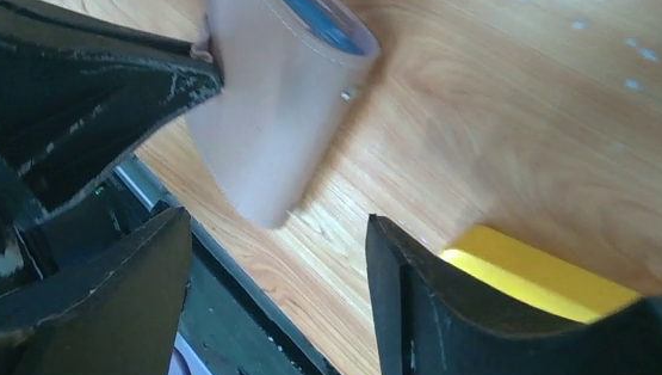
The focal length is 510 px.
How do point (575, 219) and point (221, 78) compare, which is closer to the camera? Answer in a sentence.
It looks like point (575, 219) is nearer.
Tell me if point (393, 254) is beyond 0.15m from the camera. (yes/no)
No.
Tell me whether point (192, 53) is closer to the camera than point (48, 200). (yes/no)
No.
From where this photo was taken, how far away is point (144, 204)? Tell me briefly.
0.379m from the camera.
